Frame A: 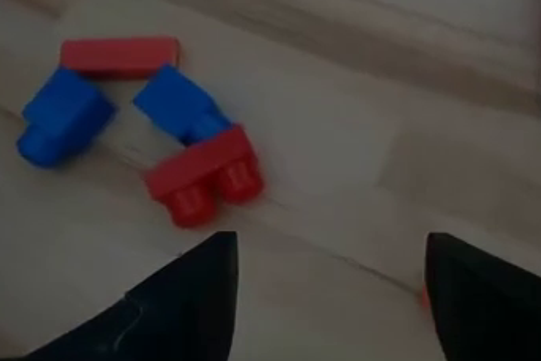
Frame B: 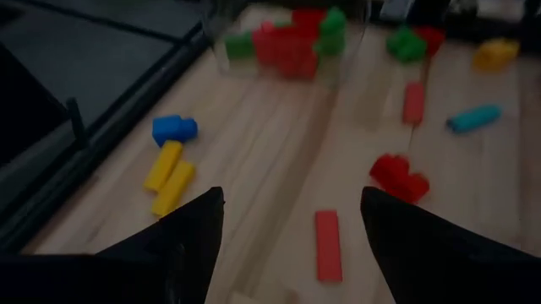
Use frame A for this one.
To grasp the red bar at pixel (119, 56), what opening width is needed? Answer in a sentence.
The width of the red bar at pixel (119, 56) is 1.0 inches.
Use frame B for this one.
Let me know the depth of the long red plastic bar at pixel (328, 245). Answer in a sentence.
In camera coordinates, the long red plastic bar at pixel (328, 245) has a depth of 11.7 inches.
